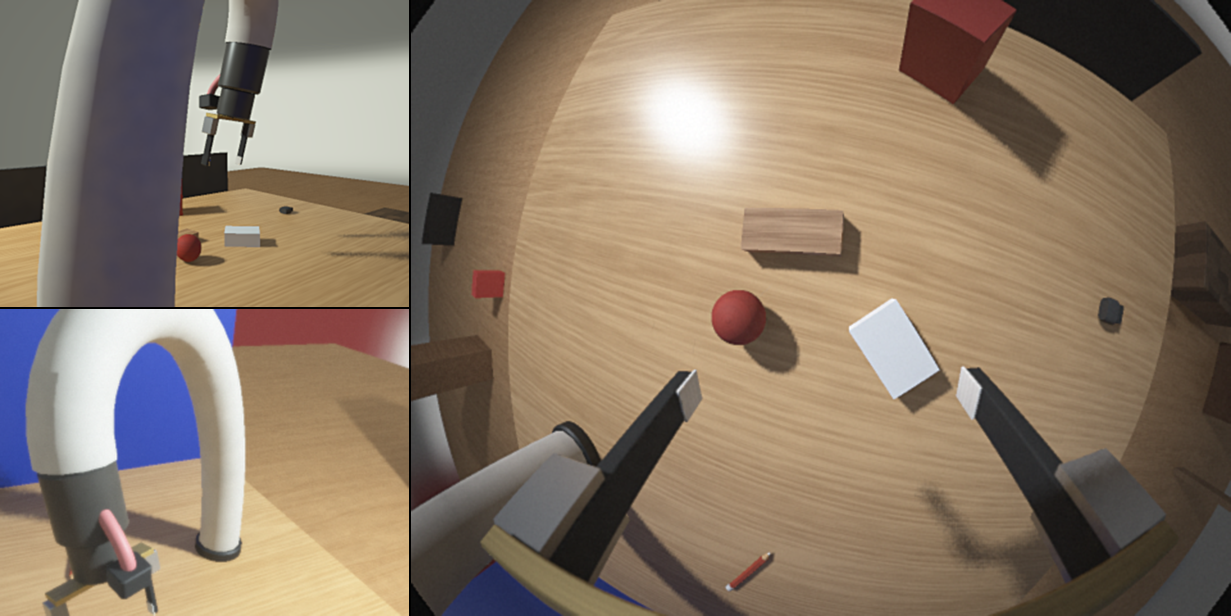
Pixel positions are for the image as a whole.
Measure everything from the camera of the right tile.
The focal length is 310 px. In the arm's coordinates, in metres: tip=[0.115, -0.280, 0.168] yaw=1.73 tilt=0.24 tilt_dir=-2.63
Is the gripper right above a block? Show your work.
Block: pixel (893, 348)
Where the gripper would land: (844, 329)
Offset right in the image: about 0.037 m
Offset up in the image: about -0.011 m
Image right, in the arm's axes = (cos(yaw), sin(yaw)) = (cos(1.73), sin(1.73)) = (-0.159, 0.987)
Image up, in the arm's axes = (-sin(yaw), cos(yaw)) = (-0.987, -0.159)
Move = offset right * image right + offset up * image up = 0.037 * (-0.159, 0.987) + (-0.011) * (-0.987, -0.159) = (0.005, 0.038) m
New position = tip + move = (0.115, -0.280) + (0.005, 0.038) = (0.120, -0.242) m
Length of the move = sqrt(0.005^2 + 0.038^2) = 0.038 m
Lined up (within 0.02 m)? 0.038 >= 0.02, so no
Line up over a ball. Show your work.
Ball: pixel (738, 317)
Where the gripper would land: (844, 329)
Offset right in the image: about -0.072 m
Offset up in the image: about 0.013 m
Image right, in the arm's axes = (cos(yaw), sin(yaw)) = (cos(1.73), sin(1.73)) = (-0.159, 0.987)
Image up, in the arm's axes = (-sin(yaw), cos(yaw)) = (-0.987, -0.159)
Move = offset right * image right + offset up * image up = -0.072 * (-0.159, 0.987) + 0.013 * (-0.987, -0.159) = (-0.001, -0.073) m
New position = tip + move = (0.115, -0.280) + (-0.001, -0.073) = (0.114, -0.353) m
Length of the move = sqrt((-0.001)^2 + (-0.073)^2) = 0.073 m
Lined up to begin with (within 0.02 m)? 0.073 >= 0.02, so no
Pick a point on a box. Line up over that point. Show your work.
Box: pixel (952, 41)
Where the gripper would land: (844, 329)
Offset right in the image: about 0.089 m
Offset up in the image: about 0.215 m
Image right, in the arm's axes = (cos(yaw), sin(yaw)) = (cos(1.73), sin(1.73)) = (-0.159, 0.987)
Image up, in the arm's axes = (-sin(yaw), cos(yaw)) = (-0.987, -0.159)
Move = offset right * image right + offset up * image up = 0.089 * (-0.159, 0.987) + 0.215 * (-0.987, -0.159) = (-0.226, 0.054) m
New position = tip + move = (0.115, -0.280) + (-0.226, 0.054) = (-0.111, -0.226) m
Length of the move = sqrt((-0.226)^2 + 0.054^2) = 0.232 m
Lined up to begin with (within 0.02 m)? 0.232 >= 0.02, so no
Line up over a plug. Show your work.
Plug: pixel (1111, 311)
Where the gripper would land: (844, 329)
Offset right in the image: about 0.261 m
Offset up in the image: about 0.012 m
Image right, in the arm's axes = (cos(yaw), sin(yaw)) = (cos(1.73), sin(1.73)) = (-0.159, 0.987)
Image up, in the arm's axes = (-sin(yaw), cos(yaw)) = (-0.987, -0.159)
Move = offset right * image right + offset up * image up = 0.261 * (-0.159, 0.987) + 0.012 * (-0.987, -0.159) = (-0.053, 0.256) m
New position = tip + move = (0.115, -0.280) + (-0.053, 0.256) = (0.062, -0.024) m
Length of the move = sqrt((-0.053)^2 + 0.256^2) = 0.261 m
Lined up to begin with (within 0.02 m)? 0.261 >= 0.02, so no
